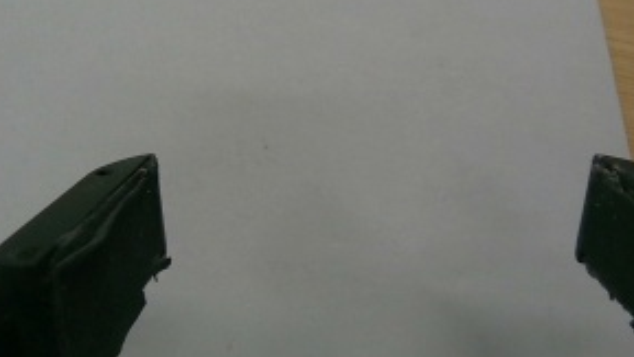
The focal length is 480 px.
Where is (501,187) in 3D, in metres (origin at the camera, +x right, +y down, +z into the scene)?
(0.058, 0.003, 0.149)

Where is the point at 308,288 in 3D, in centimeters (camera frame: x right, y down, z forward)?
(-0.2, 3.0, 13.3)

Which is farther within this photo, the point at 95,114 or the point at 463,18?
the point at 463,18

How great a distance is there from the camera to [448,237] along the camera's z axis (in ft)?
0.461

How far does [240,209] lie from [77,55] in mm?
93

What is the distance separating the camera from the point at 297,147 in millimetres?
157

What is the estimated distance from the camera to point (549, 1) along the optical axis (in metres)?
0.195

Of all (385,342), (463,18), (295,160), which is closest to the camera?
(385,342)

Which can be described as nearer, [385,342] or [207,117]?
[385,342]

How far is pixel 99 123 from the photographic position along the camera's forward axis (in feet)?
0.531

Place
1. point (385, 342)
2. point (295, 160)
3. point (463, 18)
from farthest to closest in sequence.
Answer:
point (463, 18)
point (295, 160)
point (385, 342)

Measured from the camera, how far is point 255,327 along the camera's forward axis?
128mm

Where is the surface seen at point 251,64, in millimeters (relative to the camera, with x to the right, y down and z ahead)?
(-24, -43, 176)

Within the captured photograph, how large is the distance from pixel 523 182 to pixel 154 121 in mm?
123

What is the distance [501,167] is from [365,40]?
0.071 m

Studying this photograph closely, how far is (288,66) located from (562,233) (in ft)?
0.352

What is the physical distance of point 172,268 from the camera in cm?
13.6

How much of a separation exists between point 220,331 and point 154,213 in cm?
5.1

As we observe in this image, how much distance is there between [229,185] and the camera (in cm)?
15.0

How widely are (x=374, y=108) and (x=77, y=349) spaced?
12.1cm

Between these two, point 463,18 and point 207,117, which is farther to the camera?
point 463,18

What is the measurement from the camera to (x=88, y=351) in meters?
0.069

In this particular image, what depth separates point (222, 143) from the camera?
158mm
